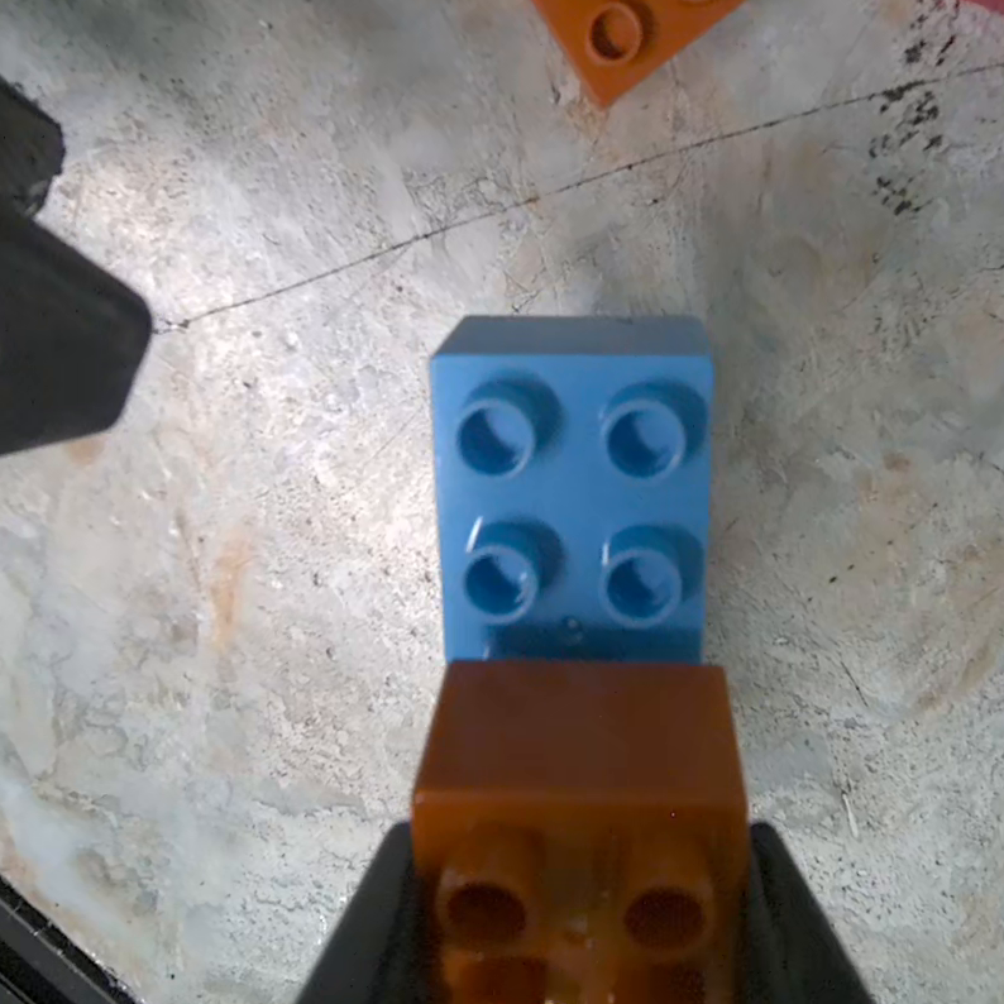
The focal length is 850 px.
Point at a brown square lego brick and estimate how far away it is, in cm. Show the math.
Location: (575, 795)
Edges: (418, 865), (745, 875)
Span in pixels = sqrt((745 - 418)^2 + (875 - 865)^2) = 327 px
True span ≈ 3.0 cm
Depth = focal length * true span / span in pixels = 850 * 3.0 / 327 = 7.8 cm
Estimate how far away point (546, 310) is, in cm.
17.3
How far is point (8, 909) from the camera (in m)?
0.210
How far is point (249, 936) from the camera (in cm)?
21.2
